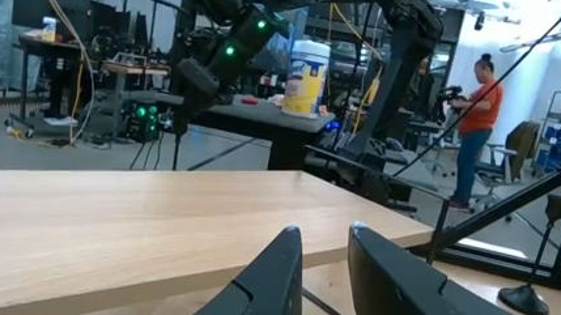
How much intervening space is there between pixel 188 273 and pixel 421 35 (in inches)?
24.01

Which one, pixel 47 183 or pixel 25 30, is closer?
pixel 47 183

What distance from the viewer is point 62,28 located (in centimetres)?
369.6

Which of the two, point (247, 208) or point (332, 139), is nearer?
point (247, 208)

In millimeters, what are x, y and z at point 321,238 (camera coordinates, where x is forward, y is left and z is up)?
(320, -31, -62)

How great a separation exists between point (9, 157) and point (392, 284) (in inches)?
142.96

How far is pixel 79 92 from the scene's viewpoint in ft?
12.24

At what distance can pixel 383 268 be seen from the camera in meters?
0.08

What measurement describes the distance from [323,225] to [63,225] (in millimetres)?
194

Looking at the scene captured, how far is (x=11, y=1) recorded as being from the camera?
356.6cm

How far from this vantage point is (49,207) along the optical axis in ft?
0.92

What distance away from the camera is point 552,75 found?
4.09 m

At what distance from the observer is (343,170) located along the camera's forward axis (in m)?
0.77

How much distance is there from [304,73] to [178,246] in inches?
39.87

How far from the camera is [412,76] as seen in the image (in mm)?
727

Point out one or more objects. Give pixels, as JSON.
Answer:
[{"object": "person", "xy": [475, 124]}]

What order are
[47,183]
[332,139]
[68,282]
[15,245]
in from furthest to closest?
1. [332,139]
2. [47,183]
3. [15,245]
4. [68,282]

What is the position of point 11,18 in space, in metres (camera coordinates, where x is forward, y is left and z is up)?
(3.564, 2.265, 1.164)
